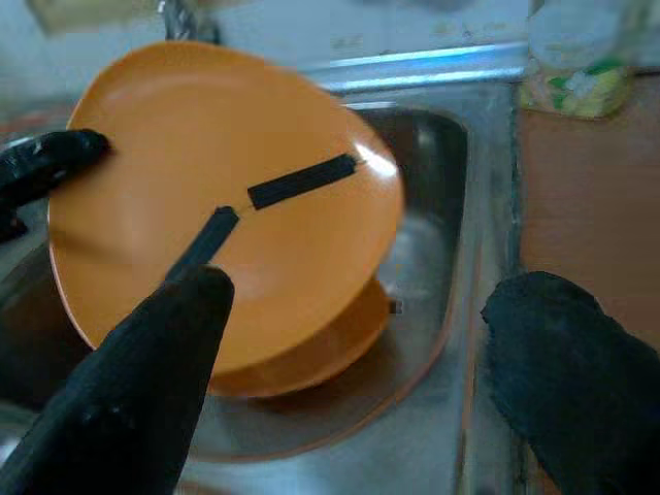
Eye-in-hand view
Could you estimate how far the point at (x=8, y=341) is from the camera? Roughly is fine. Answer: Roughly 0.31 m
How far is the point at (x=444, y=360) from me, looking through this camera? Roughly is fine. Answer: Roughly 0.17 m
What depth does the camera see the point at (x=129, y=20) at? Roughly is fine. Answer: Roughly 0.55 m
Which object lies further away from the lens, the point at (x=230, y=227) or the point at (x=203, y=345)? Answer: The point at (x=230, y=227)
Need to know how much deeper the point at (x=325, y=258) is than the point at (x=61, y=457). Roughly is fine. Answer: Roughly 0.19 m
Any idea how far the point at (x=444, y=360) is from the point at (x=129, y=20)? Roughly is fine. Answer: Roughly 0.60 m
